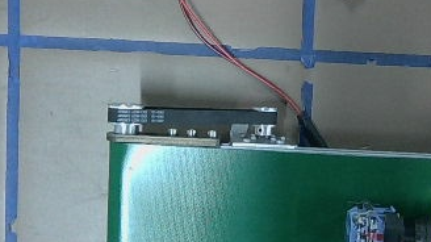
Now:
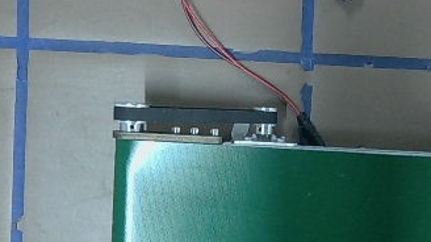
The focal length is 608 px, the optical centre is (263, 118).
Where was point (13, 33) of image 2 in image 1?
[4, 30]
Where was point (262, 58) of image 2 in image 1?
[261, 55]
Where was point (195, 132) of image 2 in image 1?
[191, 134]
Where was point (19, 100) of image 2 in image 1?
[11, 99]
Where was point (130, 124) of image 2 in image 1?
[125, 126]
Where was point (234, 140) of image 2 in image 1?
[232, 141]
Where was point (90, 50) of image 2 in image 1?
[83, 48]
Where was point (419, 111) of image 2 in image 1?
[423, 109]
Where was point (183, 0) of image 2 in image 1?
out of view
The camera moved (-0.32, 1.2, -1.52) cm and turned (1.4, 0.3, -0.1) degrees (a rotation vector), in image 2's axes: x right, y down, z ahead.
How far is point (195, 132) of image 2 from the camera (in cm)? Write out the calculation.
In image 1: (191, 134)
Lens distortion: small
Corrected for the turn = (191, 134) rotated by (-1.4, -0.3, 0.1) degrees = (188, 149)
Disparity in y = 149 - 132 = 17 px
Pixels from centre = 149 - 118 = 31 px
Depth = (focal length × move down - pixels from centre × move ahead) / disparity = (608 × 1.2 - 31 × (-1.52)) / 17 = (729.6 - (-47.12)) / 17 = 776.72 / 17 = 45.7 cm
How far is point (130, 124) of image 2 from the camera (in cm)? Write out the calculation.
In image 1: (125, 126)
Lens distortion: small
Corrected for the turn = (125, 126) rotated by (-1.4, -0.3, 0.1) degrees = (122, 141)
Disparity in y = 141 - 124 = 17 px
Pixels from centre = 141 - 118 = 23 px
Depth = (focal length × move down - pixels from centre × move ahead) / disparity = (608 × 1.2 - 23 × (-1.52)) / 17 = (729.6 - (-34.96)) / 17 = 764.56 / 17 = 45.0 cm
